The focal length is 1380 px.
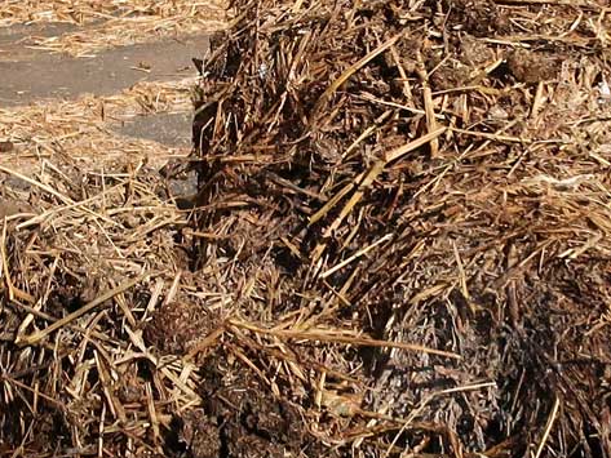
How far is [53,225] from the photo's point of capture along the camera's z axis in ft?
10.0

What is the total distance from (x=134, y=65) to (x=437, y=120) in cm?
326

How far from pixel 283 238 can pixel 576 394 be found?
83 cm

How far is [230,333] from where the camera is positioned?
2.76 metres

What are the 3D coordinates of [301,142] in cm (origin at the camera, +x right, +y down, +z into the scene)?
(-1, -19, 302)

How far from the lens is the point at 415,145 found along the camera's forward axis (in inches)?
112

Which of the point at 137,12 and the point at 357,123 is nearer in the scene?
the point at 357,123

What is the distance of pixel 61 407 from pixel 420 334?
2.33 feet

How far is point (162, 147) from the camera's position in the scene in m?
5.00

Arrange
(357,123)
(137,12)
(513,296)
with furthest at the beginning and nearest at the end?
(137,12) > (357,123) > (513,296)

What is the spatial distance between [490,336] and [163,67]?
3.63 metres

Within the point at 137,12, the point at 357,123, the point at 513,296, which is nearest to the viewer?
the point at 513,296

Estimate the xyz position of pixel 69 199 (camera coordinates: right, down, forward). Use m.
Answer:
(-0.57, -0.07, 3.28)

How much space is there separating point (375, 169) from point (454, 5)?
454mm

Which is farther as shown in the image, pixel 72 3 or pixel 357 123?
pixel 72 3

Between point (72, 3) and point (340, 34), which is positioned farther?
point (72, 3)

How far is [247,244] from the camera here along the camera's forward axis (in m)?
3.00

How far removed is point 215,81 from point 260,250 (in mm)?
568

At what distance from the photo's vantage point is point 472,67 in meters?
2.94

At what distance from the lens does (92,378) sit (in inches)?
108

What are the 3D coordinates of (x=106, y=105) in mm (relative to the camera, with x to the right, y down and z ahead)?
(-791, -493, 5439)

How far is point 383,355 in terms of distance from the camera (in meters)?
2.65

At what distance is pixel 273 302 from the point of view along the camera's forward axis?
2.89 m
